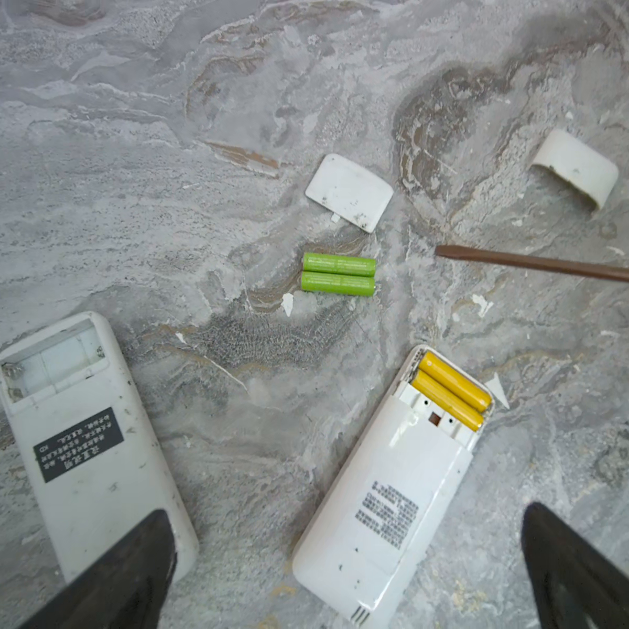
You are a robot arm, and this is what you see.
Operator: Where in the image do you see a curved white cover, and how far from the camera (in m)? If something is missing from the image, reply "can't see it".
Robot: (572,165), 0.23 metres
Operator: What's the camera depth reading for the dark label near (87,435) (m)? Roughly is fine. If something is missing from the image, reply "can't see it".
Robot: 0.17 metres
Operator: would the flat white cover near (349,190) be more than 0.1 metres across
(Y/N)
If something is missing from the image, reply "can't see it".
Robot: N
